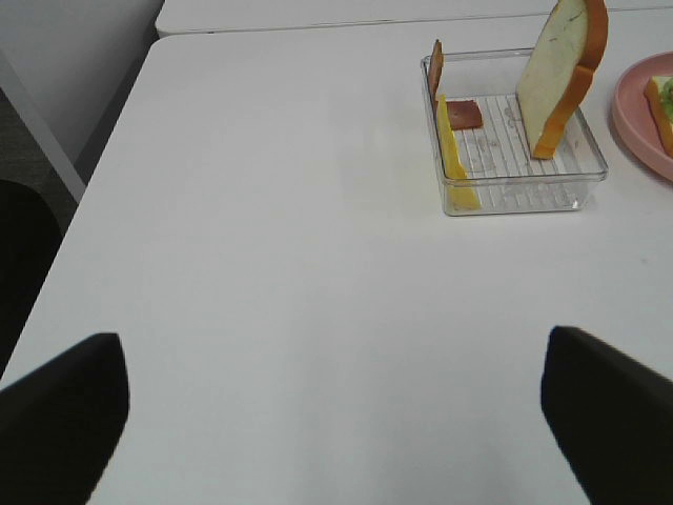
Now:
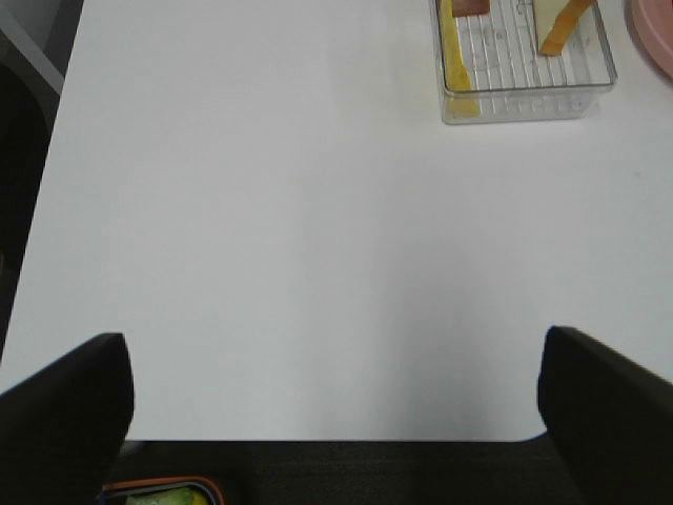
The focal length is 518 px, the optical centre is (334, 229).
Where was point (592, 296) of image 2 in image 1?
hidden
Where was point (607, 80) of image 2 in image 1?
[598, 170]
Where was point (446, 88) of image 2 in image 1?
[445, 178]
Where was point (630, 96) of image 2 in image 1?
[624, 193]
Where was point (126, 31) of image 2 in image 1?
[153, 141]
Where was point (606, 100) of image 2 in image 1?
[601, 193]
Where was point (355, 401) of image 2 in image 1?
[359, 495]
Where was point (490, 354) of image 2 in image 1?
[509, 442]
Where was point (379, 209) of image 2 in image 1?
[383, 291]
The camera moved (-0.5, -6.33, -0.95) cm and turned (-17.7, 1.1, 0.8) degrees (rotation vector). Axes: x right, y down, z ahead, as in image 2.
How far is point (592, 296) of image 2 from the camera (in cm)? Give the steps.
In image 1: hidden, so can't triangulate
Depth: about 38.5 cm
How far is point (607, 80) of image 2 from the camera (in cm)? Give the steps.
In image 1: (598, 170)
Lens distortion: small
With the camera's turn undone = (598, 170) rotated by (17.7, -1.1, -0.8) degrees = (606, -6)
Disparity in y = -6 - 80 = -86 px
Pixels from centre = -6 - 229 = -235 px
Depth = (focal length * move down - pixels from centre * move ahead) / disparity = (518 * (-6.33) - (-235) * (-0.95)) / (-86) = (-3278.94 - 223.25) / (-86) = -3502.19 / (-86) = 40.7 cm
